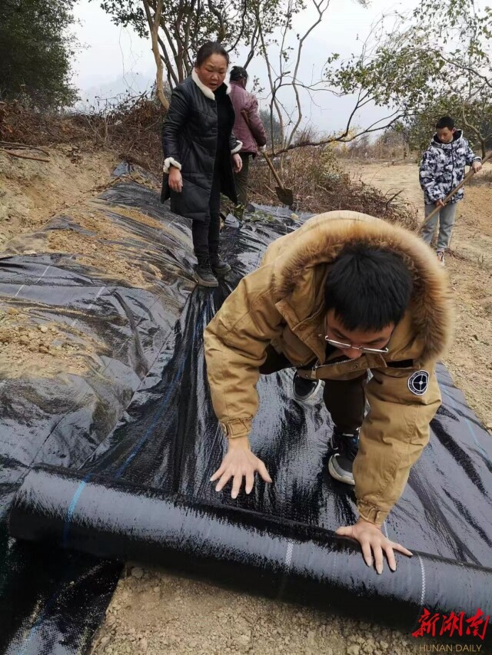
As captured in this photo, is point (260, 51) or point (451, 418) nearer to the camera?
point (451, 418)

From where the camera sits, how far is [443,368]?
2527mm

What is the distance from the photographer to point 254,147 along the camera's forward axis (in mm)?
4129

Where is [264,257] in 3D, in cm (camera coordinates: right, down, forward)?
(6, -23, 136)

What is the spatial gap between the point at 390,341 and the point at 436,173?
3847mm

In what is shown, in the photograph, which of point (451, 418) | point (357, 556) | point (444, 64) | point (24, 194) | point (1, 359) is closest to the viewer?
point (357, 556)

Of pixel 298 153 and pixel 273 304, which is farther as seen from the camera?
pixel 298 153

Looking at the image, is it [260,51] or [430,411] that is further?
[260,51]

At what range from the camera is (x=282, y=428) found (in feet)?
5.89

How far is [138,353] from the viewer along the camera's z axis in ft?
6.87

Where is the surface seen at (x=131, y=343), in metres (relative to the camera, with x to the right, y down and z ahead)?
(-0.58, 0.08, 2.12)

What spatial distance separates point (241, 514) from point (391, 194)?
25.1 feet

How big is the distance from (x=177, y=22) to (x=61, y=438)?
23.1ft

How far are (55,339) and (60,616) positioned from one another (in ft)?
3.62

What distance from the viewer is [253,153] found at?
4.14 meters

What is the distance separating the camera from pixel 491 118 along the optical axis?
21.5 feet

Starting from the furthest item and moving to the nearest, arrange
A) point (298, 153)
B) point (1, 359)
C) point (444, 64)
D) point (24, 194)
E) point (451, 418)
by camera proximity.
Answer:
point (298, 153), point (444, 64), point (24, 194), point (451, 418), point (1, 359)

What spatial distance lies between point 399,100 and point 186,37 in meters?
3.40

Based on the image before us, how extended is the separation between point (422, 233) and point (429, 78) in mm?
2565

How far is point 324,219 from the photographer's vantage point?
3.75ft

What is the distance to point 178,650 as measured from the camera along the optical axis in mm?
1177

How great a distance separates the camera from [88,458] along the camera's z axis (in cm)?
151

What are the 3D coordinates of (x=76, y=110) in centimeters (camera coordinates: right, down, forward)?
(-271, -348, 677)
